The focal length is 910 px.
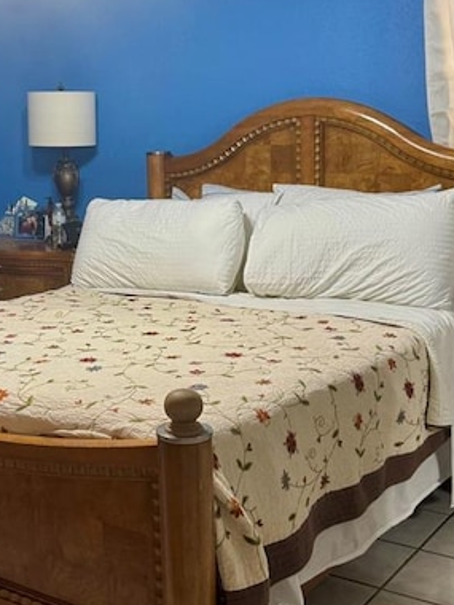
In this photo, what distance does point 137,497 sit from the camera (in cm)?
192

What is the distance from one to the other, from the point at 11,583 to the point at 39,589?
9cm

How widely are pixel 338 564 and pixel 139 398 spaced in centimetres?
69

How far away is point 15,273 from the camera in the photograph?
4.19 m

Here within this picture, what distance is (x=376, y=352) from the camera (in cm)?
267

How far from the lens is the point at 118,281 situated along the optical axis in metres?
3.59

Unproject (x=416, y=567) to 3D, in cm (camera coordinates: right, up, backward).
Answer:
(56, -79, -283)

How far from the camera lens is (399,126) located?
361cm

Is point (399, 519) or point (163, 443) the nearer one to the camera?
point (163, 443)

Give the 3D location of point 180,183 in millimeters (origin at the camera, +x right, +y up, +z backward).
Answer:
(-209, 530, -4065)

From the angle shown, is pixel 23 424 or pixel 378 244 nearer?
pixel 23 424

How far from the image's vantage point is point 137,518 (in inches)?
76.1

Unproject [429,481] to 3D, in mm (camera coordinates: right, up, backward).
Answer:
(621, -555, -2940)

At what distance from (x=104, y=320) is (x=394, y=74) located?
1540mm

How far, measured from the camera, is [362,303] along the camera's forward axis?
3191mm

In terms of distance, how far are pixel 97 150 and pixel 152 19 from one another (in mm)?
685

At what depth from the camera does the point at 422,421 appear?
285cm

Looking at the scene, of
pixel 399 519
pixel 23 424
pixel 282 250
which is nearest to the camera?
pixel 23 424

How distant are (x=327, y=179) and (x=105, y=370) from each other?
5.37 feet

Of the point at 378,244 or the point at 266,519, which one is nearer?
the point at 266,519

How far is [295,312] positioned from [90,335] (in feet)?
2.35

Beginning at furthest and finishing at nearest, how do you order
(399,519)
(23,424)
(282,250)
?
(282,250), (399,519), (23,424)

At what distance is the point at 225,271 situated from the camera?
343 centimetres
